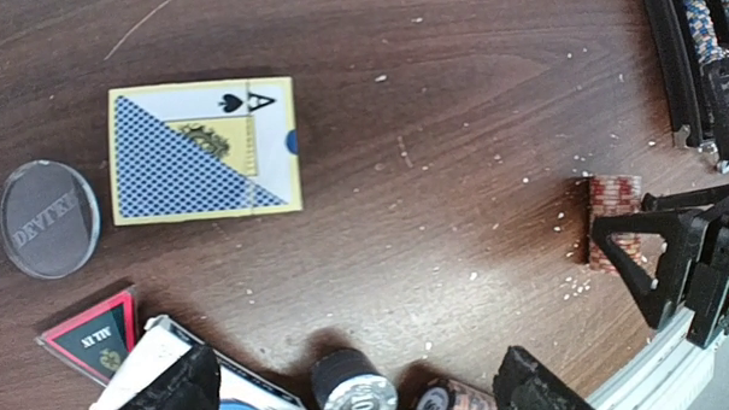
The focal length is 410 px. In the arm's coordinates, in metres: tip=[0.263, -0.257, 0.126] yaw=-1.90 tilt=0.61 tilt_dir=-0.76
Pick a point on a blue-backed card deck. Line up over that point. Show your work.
Blue-backed card deck: pixel (207, 148)
Where the gripper would land: (294, 288)
Offset right in the image ≈ -0.045 m
Offset up in the image ≈ 0.069 m
Image right, in the arm's axes = (cos(yaw), sin(yaw)) = (cos(-1.90), sin(-1.90)) = (-0.323, -0.946)
Image up, in the arm's axes = (-sin(yaw), cos(yaw)) = (0.946, -0.323)
Move = offset right * image right + offset up * image up = -0.045 * (-0.323, -0.946) + 0.069 * (0.946, -0.323) = (0.080, 0.020) m
Goal = tip + move = (0.263, -0.257) + (0.080, 0.020) = (0.343, -0.237) m
Distance to move = sqrt(0.080^2 + 0.020^2) = 0.082 m
Lined up to begin with (within 0.02 m)? 0.082 >= 0.02, so no
